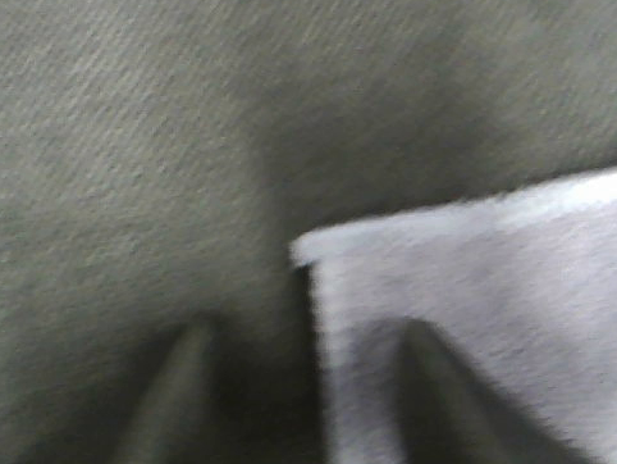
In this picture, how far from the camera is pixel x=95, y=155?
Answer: 13.1 centimetres
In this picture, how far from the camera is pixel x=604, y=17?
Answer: 13.5 centimetres
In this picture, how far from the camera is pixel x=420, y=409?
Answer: 10.3 centimetres
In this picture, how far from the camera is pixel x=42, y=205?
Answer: 13.0 centimetres
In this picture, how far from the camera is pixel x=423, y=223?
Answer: 12.9 centimetres
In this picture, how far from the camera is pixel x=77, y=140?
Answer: 13.1 centimetres
